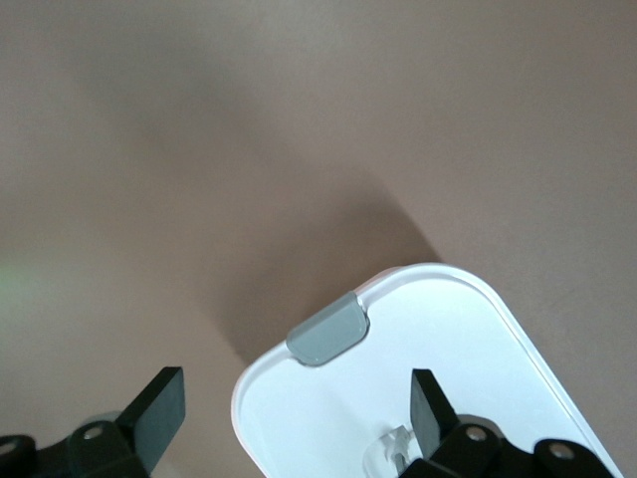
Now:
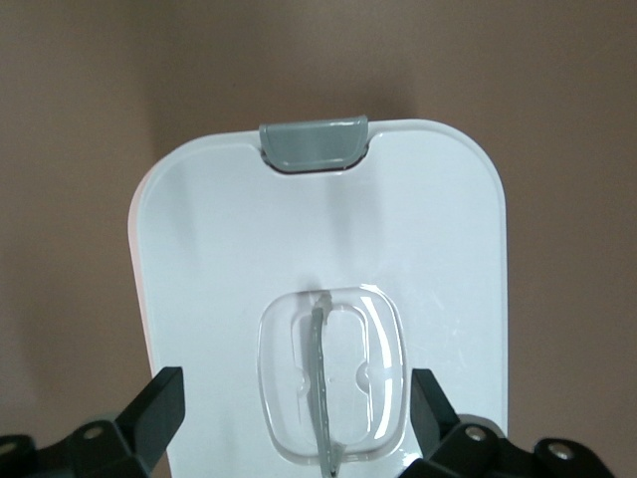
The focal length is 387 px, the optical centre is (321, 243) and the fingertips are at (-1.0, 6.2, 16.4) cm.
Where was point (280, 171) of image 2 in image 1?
[317, 365]
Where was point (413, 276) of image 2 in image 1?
[457, 387]
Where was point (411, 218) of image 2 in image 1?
[430, 348]
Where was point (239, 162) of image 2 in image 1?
[287, 375]
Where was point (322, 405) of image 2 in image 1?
out of view
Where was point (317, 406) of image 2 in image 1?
out of view
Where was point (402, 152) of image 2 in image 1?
[395, 308]
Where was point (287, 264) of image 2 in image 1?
[359, 422]
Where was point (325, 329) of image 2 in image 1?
[409, 451]
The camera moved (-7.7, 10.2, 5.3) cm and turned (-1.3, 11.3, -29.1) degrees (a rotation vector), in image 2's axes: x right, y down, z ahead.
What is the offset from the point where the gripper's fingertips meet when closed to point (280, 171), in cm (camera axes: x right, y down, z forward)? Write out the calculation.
In image 1: (317, 365)
Lens distortion: small
Corrected for the turn = (317, 365) rotated by (1.3, -11.3, 29.1) degrees = (184, 323)
Disparity in y = 323 - 171 = 152 px
Pixels from centre = 323 - 243 = 80 px
Depth = (focal length * move down - pixels from centre * move ahead) / disparity = (387 * 10.2 - 80 * 5.3) / 152 = (3947.4 - 424) / 152 = 3523.4 / 152 = 23.2 cm
Right of the camera = (x - centre x) * depth / focal length = (280 - 321) * 23.2 / 387 = -2.5 cm
Down from the camera = (y - centre y) * depth / focal length = (171 - 243) * 23.2 / 387 = -4.3 cm
From the fingertips = (right, down, depth) - fingertips = (-2.5, -4.3, 23.2) - (-1.0, 6.2, 16.4) = (-1.5, -10.5, 6.8) cm
If I closed now, would that point be between the fingertips? no
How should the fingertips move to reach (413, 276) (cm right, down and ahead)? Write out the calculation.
In image 1: (457, 387)
Lens distortion: small
Corrected for the turn = (457, 387) rotated by (1.3, -11.3, 29.1) degrees = (298, 401)
Disparity in y = 401 - 276 = 125 px
Pixels from centre = 401 - 243 = 158 px
Depth = (focal length * move down - pixels from centre * move ahead) / disparity = (387 * 10.2 - 158 * 5.3) / 125 = (3947.4 - 837.4) / 125 = 3110 / 125 = 24.9 cm
Right of the camera = (x - centre x) * depth / focal length = (413 - 321) * 24.9 / 387 = 5.9 cm
Down from the camera = (y - centre y) * depth / focal length = (276 - 243) * 24.9 / 387 = 2.1 cm
From the fingertips = (right, down, depth) - fingertips = (5.9, 2.1, 24.9) - (-1.0, 6.2, 16.4) = (6.9, -4.1, 8.5) cm
If I closed now, would that point be between the fingertips? no
